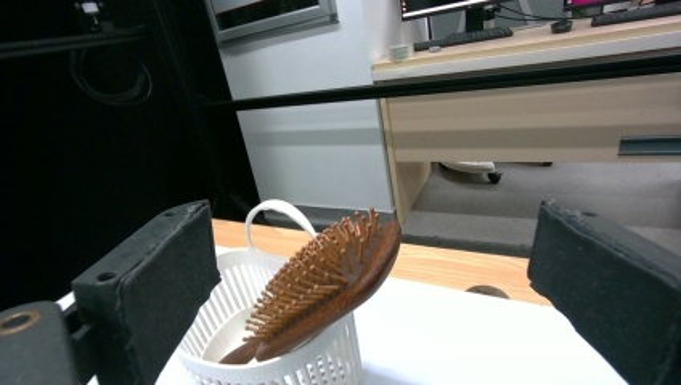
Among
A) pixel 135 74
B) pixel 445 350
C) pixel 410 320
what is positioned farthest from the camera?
pixel 135 74

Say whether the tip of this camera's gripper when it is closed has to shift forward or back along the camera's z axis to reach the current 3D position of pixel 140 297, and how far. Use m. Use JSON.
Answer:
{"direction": "back", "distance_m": 0.048}

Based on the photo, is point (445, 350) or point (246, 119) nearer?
point (445, 350)

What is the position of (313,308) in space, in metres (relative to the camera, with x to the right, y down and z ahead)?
(-0.015, 0.067, 0.200)

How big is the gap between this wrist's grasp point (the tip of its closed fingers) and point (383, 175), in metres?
1.441

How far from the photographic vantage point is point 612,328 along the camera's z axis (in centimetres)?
6.9

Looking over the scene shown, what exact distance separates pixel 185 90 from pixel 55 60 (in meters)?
0.405

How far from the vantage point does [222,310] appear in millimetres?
348

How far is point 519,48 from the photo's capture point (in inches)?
42.82

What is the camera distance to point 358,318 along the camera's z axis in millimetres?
368

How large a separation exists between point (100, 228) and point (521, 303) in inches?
57.16

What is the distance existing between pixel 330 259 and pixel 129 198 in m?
1.442

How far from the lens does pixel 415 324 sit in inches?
13.58

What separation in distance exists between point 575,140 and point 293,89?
1.090m

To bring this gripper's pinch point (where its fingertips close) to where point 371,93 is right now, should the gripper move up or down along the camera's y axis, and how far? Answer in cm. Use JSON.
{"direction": "up", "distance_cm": 30.9}

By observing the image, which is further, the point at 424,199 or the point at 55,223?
the point at 424,199

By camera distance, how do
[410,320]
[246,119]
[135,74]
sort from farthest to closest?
[246,119], [135,74], [410,320]

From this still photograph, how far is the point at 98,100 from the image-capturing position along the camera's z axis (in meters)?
1.265

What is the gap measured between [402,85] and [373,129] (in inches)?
16.94

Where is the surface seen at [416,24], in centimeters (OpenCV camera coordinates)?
(39.7, -86.3, 178.8)

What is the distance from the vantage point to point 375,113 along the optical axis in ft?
4.654

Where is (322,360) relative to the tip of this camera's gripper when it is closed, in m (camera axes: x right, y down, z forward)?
(-0.021, 0.110, 0.128)

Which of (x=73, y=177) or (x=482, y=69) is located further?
(x=73, y=177)

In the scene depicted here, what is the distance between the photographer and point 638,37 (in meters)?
0.916

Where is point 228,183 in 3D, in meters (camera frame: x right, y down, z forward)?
(-0.504, -0.039, 1.591)

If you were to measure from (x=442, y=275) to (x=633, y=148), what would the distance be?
1.092 m

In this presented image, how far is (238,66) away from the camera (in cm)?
157.3
